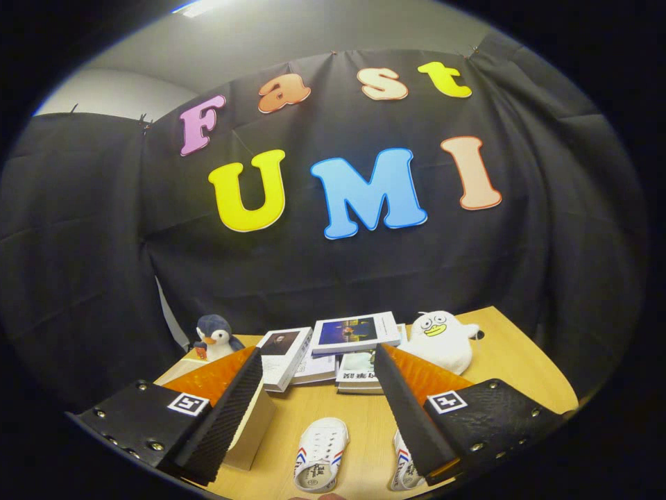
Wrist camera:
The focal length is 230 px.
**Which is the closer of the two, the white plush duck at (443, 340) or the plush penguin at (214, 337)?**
white plush duck

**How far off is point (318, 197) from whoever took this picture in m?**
0.799

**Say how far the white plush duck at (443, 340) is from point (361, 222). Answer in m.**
0.517

